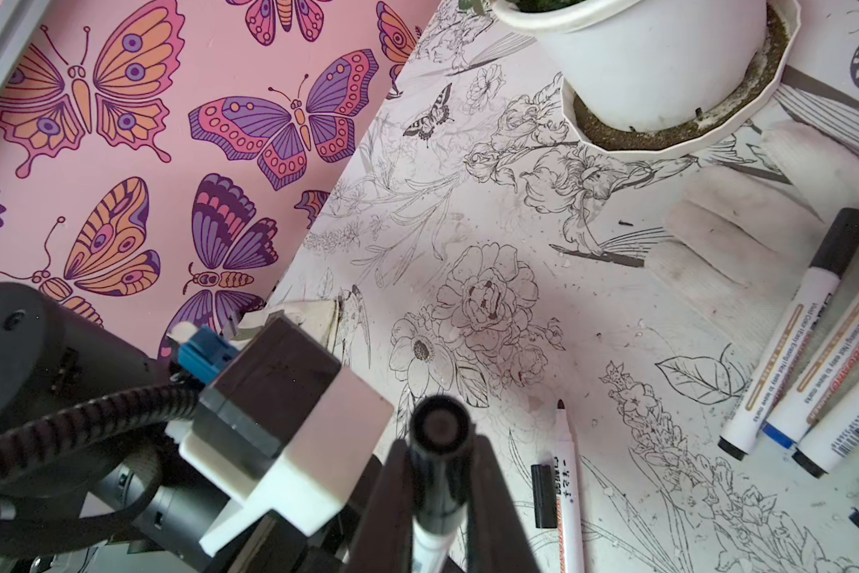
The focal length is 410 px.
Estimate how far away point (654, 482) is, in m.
0.242
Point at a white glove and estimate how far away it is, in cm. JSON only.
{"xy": [747, 234], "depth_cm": 25.1}
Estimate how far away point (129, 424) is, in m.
0.113
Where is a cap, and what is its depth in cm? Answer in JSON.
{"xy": [853, 221], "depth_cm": 21.3}
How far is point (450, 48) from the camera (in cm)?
56.4
